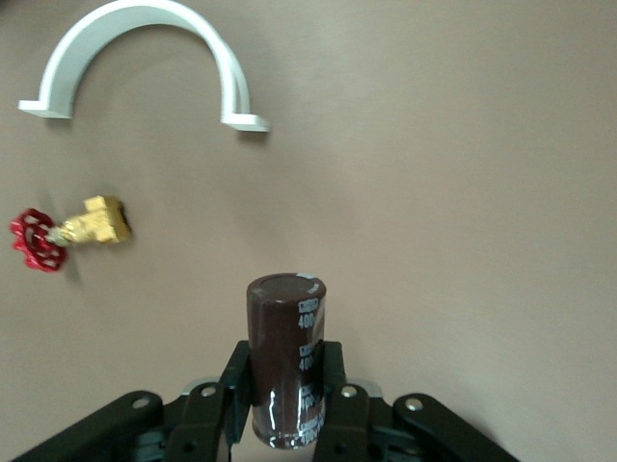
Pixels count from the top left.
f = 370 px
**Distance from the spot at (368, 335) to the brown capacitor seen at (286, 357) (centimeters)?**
around 16.3 centimeters

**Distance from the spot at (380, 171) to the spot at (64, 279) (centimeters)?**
around 28.0 centimeters

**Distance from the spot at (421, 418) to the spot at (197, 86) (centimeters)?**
around 28.4 centimeters

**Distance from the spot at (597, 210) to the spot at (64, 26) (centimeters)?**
around 44.0 centimeters

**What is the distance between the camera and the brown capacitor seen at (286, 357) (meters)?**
around 0.130 meters

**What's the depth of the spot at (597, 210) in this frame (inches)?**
around 10.0 inches

